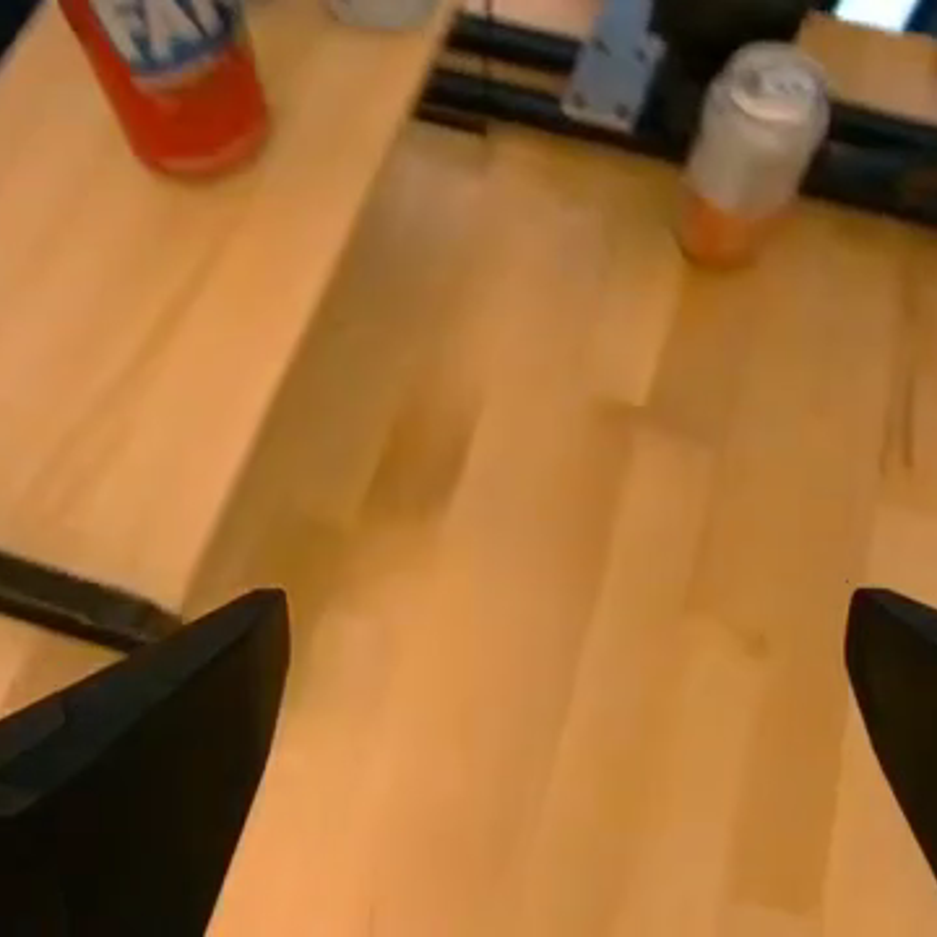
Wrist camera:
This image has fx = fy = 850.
Q: For this image, determine the depth of the canned beverage at pixel (761, 134).
A: 17.5in.
Q: Can you estimate how wide the canned beverage at pixel (761, 134) actually is?
A: 2.5in.
Q: Can u tell how long the canned beverage at pixel (761, 134) is
A: 4.9in.
